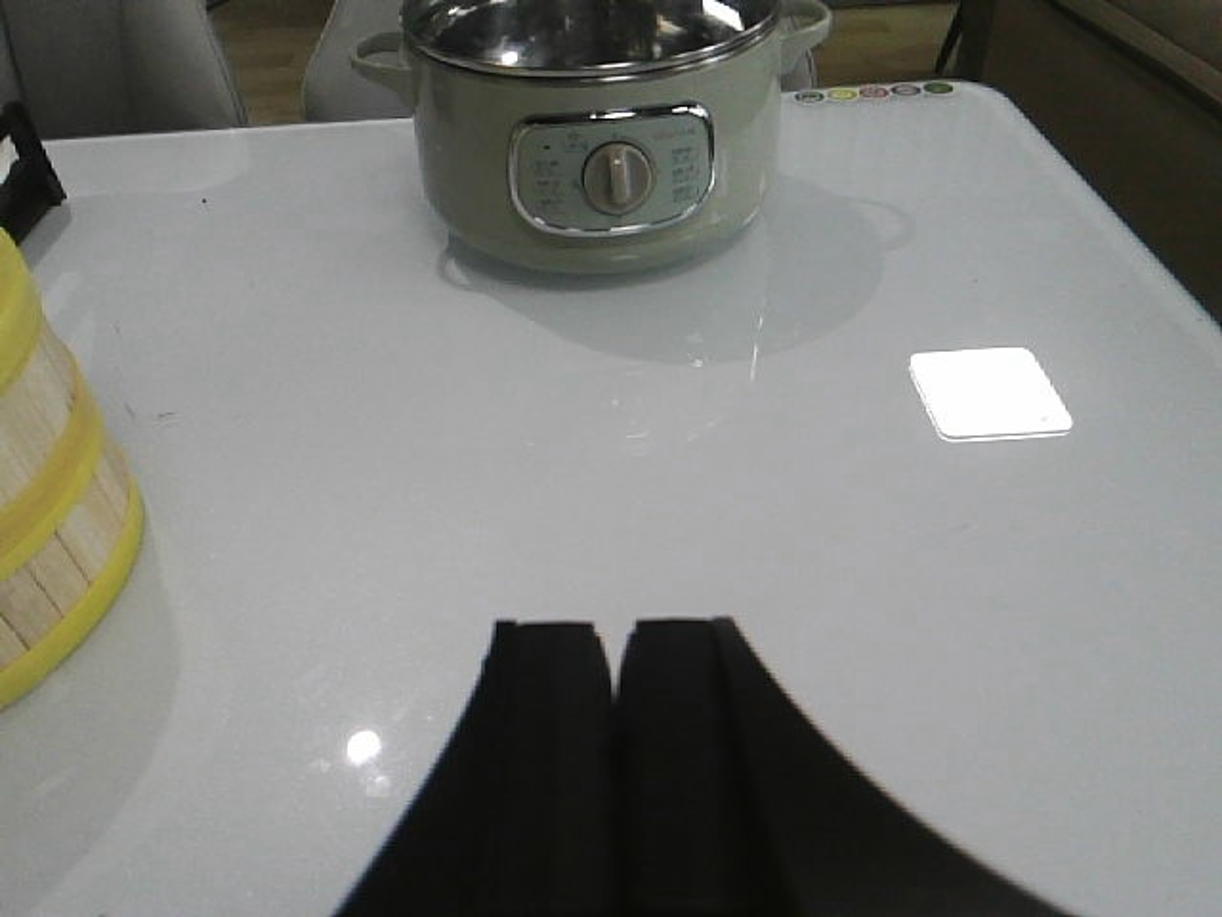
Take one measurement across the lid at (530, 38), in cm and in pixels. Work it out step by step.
Real span ≈ 20.9 cm
Edge pixels: (405, 38), (758, 38)
Span in the image = 758 − 405 = 353 px
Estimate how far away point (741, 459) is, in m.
0.48
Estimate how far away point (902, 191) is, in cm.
69.6
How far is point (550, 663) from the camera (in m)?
0.10
